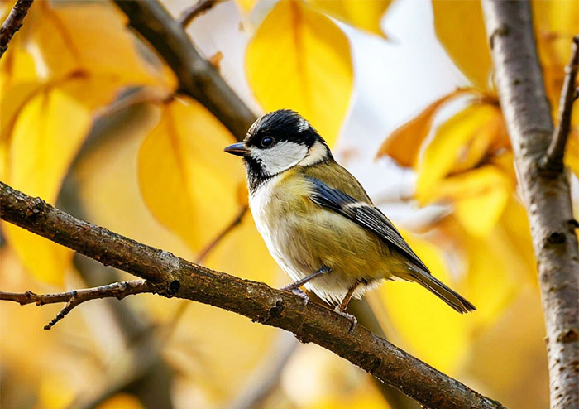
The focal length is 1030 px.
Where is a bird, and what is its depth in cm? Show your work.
Pixel: (322, 218)
Edges: (248, 132), (456, 310)
Apparent span = √((456 − 248)² + (310 − 132)²) = 274 px
Physical span ≈ 12.8 cm
Depth = focal length × physical span / apparent span = 1030 × 12.8 / 274 = 48.1 cm
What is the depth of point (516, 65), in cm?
47.7
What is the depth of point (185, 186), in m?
0.426
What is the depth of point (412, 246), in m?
0.459
